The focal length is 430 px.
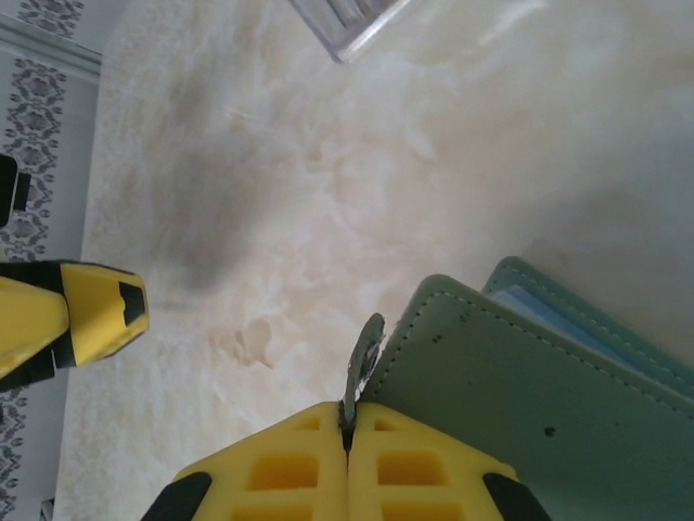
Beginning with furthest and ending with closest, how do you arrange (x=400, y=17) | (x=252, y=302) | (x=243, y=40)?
(x=243, y=40)
(x=252, y=302)
(x=400, y=17)

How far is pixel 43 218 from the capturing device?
0.689 meters

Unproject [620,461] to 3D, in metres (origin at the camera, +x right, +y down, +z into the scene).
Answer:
(0.052, 0.037, 0.080)

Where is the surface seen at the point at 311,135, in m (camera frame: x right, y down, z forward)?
(-0.018, -0.067, 0.221)

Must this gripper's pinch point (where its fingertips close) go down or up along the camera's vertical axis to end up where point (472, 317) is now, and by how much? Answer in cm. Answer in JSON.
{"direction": "up", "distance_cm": 2.5}

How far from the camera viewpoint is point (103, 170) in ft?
1.904

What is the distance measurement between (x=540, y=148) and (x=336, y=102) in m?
0.110

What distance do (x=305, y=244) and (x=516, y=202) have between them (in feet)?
0.362

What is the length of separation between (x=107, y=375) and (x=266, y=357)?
1.056 ft

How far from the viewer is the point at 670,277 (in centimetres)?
10.2

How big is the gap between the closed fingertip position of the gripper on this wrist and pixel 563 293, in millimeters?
72

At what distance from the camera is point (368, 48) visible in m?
0.195

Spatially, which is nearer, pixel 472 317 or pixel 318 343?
pixel 472 317

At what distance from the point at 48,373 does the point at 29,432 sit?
22.10 inches

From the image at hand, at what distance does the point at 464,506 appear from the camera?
56 mm

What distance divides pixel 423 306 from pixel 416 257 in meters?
0.078

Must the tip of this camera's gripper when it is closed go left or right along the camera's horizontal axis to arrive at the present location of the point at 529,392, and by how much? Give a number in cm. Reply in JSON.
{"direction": "right", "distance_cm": 3.4}

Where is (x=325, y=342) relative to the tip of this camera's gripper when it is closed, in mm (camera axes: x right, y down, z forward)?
(-10, 0, 102)

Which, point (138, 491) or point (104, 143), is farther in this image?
point (104, 143)

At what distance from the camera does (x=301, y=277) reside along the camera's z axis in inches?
8.42

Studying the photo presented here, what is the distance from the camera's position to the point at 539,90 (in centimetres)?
13.2

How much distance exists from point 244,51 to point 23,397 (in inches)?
26.05

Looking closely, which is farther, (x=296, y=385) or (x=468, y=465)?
(x=296, y=385)

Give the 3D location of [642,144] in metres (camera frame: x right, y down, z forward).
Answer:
(0.077, -0.031, 0.110)

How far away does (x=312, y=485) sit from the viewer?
0.226 ft

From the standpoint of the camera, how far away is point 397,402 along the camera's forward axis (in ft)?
0.287

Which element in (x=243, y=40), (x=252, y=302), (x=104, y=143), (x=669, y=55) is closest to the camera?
(x=669, y=55)
